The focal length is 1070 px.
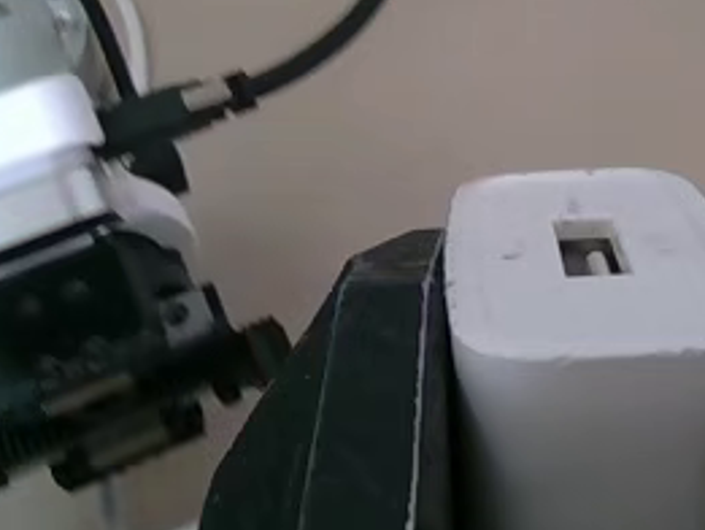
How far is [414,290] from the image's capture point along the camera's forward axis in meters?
0.08

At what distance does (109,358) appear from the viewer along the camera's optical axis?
236 millimetres

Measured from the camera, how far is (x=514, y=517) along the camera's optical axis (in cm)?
7.4

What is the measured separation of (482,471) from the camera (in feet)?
0.24

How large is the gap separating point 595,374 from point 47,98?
0.16 metres

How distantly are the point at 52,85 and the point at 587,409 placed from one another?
157mm

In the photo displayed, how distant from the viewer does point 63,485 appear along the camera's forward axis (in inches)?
10.57

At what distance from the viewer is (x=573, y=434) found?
0.07 metres

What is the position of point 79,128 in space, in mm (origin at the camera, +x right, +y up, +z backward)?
(-49, 26, -204)

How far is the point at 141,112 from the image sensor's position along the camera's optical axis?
0.22m

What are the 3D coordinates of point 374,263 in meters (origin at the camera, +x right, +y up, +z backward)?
(0.002, 0.000, -0.082)

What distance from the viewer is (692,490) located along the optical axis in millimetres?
71

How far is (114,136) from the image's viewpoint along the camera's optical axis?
0.21 metres

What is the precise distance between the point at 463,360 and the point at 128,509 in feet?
0.75

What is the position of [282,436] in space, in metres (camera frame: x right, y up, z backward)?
(-0.004, -0.010, -0.065)
